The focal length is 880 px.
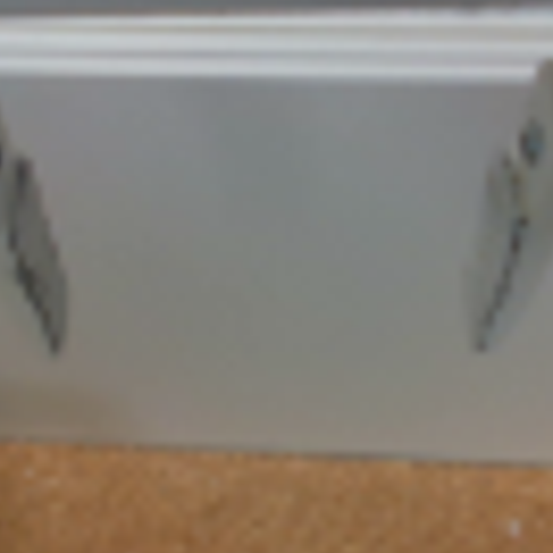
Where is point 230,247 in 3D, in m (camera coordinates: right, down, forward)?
(-0.020, -0.013, 0.389)

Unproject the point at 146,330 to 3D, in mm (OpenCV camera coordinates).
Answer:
(-64, 27, 435)

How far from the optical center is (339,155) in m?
0.35

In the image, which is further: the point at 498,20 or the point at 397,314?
the point at 397,314

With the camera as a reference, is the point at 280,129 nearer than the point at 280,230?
Yes

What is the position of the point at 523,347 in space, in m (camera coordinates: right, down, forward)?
(0.117, 0.034, 0.417)

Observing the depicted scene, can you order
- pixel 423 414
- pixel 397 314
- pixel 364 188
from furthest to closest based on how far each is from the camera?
pixel 423 414
pixel 397 314
pixel 364 188

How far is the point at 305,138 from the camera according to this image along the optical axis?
345mm

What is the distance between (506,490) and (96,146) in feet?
0.92

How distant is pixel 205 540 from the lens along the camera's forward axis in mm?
453

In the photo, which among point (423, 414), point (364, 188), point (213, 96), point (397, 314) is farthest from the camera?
point (423, 414)

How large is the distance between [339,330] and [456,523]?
12.4 centimetres

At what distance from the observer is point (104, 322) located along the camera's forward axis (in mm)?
434

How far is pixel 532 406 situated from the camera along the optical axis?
1.465ft

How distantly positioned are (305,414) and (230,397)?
0.136ft

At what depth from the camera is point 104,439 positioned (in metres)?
0.50

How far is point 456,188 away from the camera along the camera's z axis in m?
0.35

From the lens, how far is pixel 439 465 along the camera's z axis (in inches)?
18.96

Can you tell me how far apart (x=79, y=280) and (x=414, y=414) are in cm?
18.5

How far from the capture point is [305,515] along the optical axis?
0.46m

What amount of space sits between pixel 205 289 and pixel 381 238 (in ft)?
0.29

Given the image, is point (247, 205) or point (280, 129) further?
point (247, 205)

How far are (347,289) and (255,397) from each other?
0.313 feet
